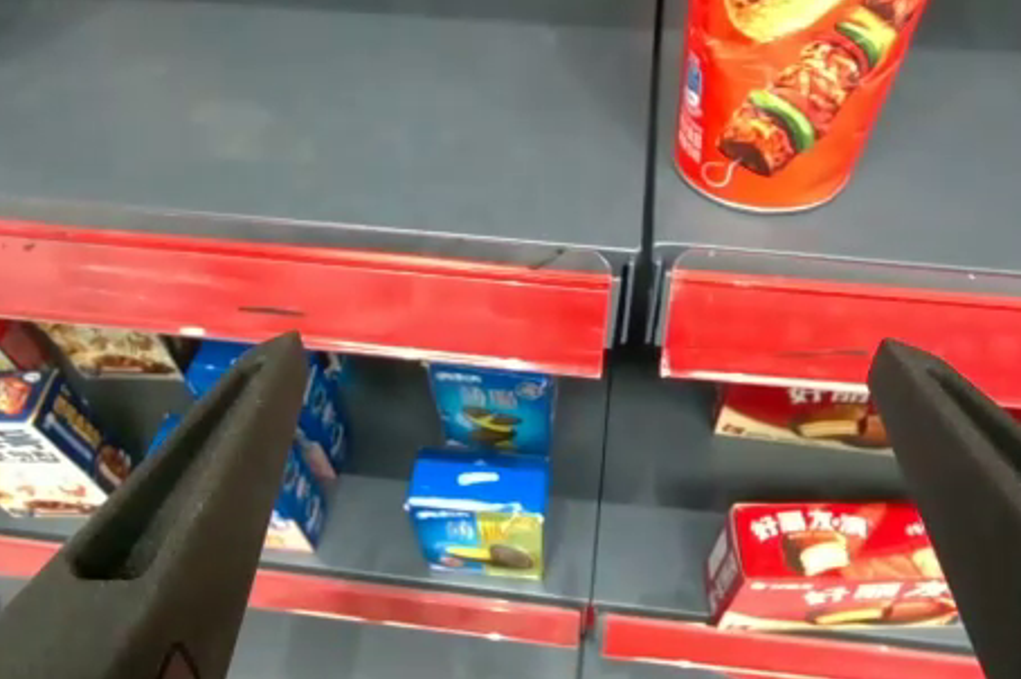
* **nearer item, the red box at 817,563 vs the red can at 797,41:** the red can
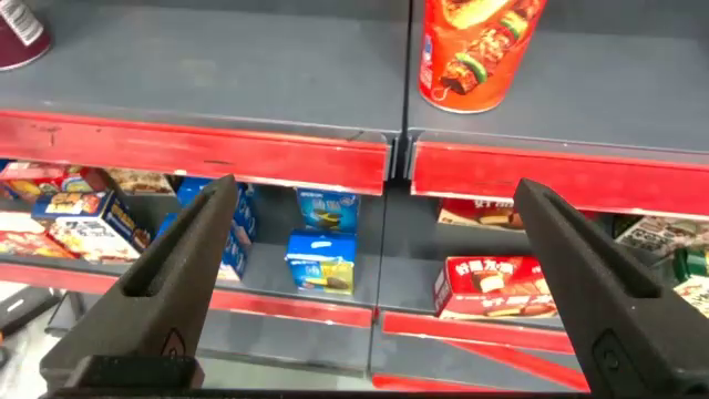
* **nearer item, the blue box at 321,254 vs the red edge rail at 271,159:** the red edge rail
